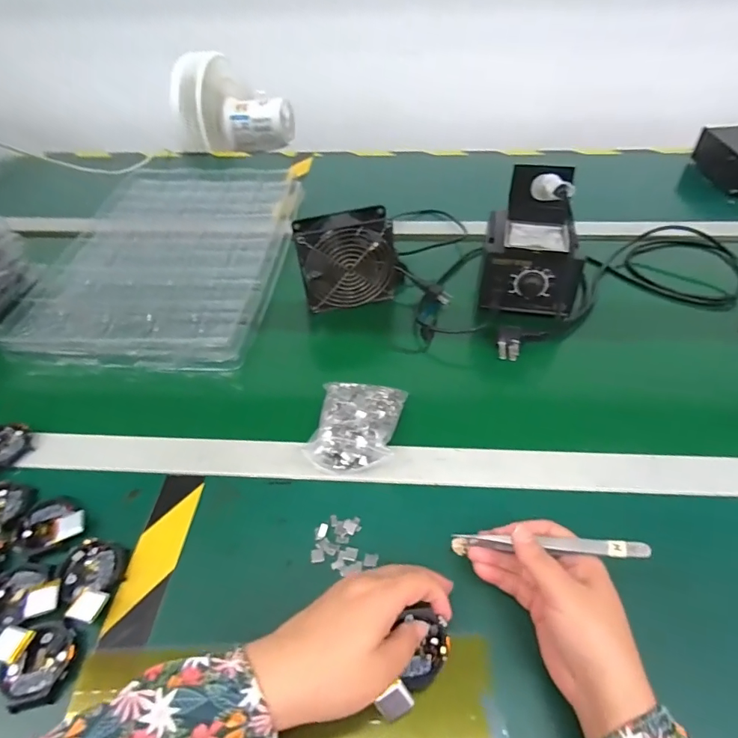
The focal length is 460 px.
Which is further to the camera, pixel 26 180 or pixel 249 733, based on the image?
pixel 26 180

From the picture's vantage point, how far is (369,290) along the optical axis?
61.4 cm

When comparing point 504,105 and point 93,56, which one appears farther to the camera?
point 504,105

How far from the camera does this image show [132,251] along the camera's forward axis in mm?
721

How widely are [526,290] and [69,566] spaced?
0.552 metres

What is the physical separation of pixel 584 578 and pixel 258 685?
0.216 metres

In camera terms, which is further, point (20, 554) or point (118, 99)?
point (118, 99)

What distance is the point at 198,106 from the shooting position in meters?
1.062

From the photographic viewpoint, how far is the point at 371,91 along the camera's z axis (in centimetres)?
180.1

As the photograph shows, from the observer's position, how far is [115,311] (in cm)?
61.2

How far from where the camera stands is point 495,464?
43.4 cm

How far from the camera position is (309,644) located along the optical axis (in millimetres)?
258

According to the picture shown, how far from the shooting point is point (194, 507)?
421 mm

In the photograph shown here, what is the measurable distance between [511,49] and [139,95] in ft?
4.428

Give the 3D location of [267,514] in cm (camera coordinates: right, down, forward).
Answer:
(-9.2, 13.2, 41.2)

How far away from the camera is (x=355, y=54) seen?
1749 mm

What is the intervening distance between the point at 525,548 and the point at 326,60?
6.476ft

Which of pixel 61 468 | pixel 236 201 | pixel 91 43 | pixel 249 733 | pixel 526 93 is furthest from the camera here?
pixel 526 93

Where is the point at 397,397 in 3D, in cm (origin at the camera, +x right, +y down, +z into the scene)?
(3.1, 3.0, 49.2)

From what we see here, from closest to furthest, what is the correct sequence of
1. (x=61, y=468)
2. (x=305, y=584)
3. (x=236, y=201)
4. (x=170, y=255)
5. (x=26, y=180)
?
1. (x=305, y=584)
2. (x=61, y=468)
3. (x=170, y=255)
4. (x=236, y=201)
5. (x=26, y=180)

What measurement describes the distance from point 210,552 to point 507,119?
189.2cm

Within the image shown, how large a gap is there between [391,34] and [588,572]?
1982 mm

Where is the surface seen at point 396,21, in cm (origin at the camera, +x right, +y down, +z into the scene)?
(10.2, -129.7, 169.8)
